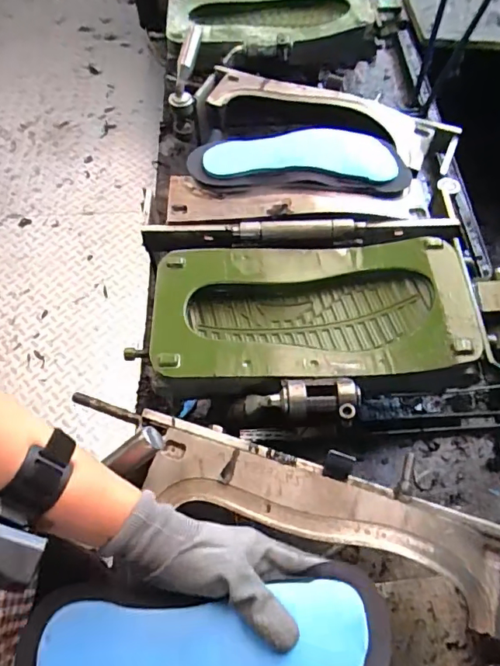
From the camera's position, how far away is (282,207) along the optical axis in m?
0.606

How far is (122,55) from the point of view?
7.013 feet

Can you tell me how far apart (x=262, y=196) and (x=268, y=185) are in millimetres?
20

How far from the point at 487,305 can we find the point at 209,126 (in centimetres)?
49.4

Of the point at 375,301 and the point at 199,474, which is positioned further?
the point at 375,301

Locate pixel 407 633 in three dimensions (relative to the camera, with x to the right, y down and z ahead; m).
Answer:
(0.168, 0.321, 0.525)

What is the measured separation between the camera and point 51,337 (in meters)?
1.494

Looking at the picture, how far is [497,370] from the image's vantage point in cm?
64.1

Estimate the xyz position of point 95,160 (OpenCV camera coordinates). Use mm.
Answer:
(-574, -641, 1821)

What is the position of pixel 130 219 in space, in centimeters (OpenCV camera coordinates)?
(-41.0, -38.9, 168.0)

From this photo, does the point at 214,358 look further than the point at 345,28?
No

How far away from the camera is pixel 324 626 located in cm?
37.6

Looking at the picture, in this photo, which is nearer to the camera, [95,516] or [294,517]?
[95,516]

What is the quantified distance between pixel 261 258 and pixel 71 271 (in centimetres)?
116.8

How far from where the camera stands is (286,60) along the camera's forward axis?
79.0 centimetres

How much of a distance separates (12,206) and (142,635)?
5.695 ft

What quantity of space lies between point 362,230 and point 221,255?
0.176m

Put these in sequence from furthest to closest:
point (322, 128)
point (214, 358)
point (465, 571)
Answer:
point (322, 128), point (214, 358), point (465, 571)

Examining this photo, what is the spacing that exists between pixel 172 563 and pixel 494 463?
0.446 m

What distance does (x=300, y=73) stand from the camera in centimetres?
82.2

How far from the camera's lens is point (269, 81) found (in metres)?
0.745

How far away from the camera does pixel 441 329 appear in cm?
51.8

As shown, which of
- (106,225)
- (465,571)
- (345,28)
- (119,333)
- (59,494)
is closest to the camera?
(59,494)
